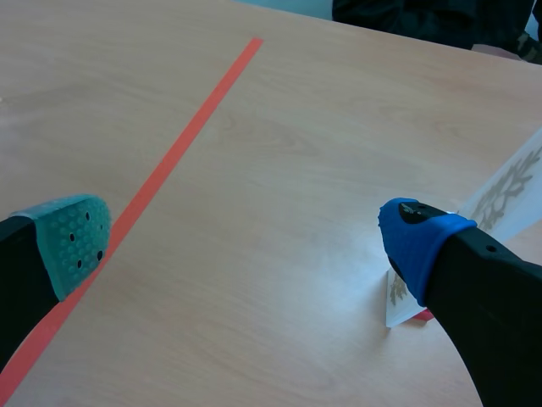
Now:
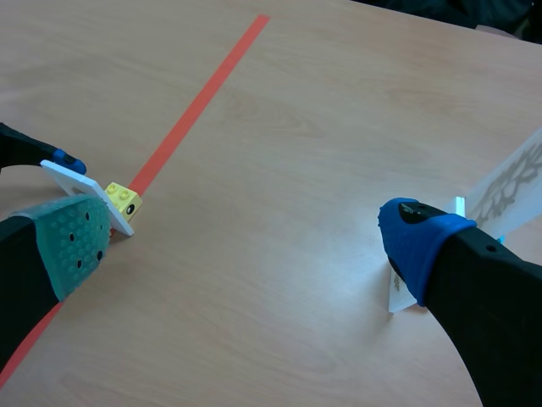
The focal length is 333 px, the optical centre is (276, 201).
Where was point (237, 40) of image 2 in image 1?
[232, 62]
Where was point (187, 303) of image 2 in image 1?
[185, 322]
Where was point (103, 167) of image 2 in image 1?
[102, 188]
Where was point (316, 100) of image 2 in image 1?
[310, 119]
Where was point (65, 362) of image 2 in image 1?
[62, 385]
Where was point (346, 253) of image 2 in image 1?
[343, 268]
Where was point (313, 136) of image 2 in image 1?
[308, 154]
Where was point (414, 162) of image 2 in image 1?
[407, 177]
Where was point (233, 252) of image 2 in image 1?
[230, 270]
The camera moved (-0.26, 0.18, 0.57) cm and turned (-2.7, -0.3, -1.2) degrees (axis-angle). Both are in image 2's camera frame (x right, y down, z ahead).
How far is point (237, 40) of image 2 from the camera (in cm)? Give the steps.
In image 1: (232, 62)
Lens distortion: small
Without the rotation = (232, 62) rotated by (2.7, 0.3, 1.2) degrees = (236, 42)
Parallax in y = 42 - 40 = 2 px, too small to triangulate
Depth: about 49.3 cm
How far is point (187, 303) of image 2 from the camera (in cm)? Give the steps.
In image 1: (185, 322)
Lens distortion: small
Without the rotation = (185, 322) rotated by (2.7, 0.3, 1.2) degrees = (186, 302)
Parallax in x = 186 - 187 = -1 px, too small to triangulate
Depth: about 30.4 cm
